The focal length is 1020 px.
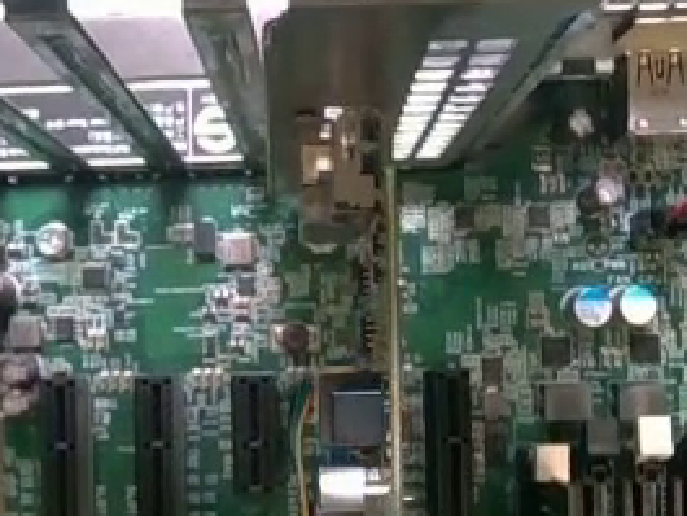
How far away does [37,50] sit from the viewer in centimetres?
12.7

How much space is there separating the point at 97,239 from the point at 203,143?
1.24 inches

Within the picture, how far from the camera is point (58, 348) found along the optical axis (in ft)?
0.72

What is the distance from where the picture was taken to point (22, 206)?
0.728 feet

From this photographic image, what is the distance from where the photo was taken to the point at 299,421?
0.22m

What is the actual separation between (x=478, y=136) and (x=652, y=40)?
0.04 m

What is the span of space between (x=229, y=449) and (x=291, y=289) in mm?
37

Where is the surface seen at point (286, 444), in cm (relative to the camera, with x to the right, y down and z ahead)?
(-1.2, 4.0, 21.8)

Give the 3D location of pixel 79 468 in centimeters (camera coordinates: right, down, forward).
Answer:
(-5.7, 4.5, 21.4)

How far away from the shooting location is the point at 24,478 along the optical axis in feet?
0.71

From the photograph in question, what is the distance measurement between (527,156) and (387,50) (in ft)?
0.33

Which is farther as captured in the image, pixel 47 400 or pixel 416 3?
pixel 47 400

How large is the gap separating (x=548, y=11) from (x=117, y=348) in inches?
5.20

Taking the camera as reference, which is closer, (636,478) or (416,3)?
(416,3)

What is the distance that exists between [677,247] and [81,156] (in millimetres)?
127

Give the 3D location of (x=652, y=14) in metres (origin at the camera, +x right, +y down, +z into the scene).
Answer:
(0.055, -0.044, 0.190)

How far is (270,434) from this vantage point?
213mm

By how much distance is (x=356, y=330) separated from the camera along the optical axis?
0.726ft

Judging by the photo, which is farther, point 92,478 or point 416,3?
point 92,478

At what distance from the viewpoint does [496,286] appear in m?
0.22

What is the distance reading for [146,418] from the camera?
0.21 m
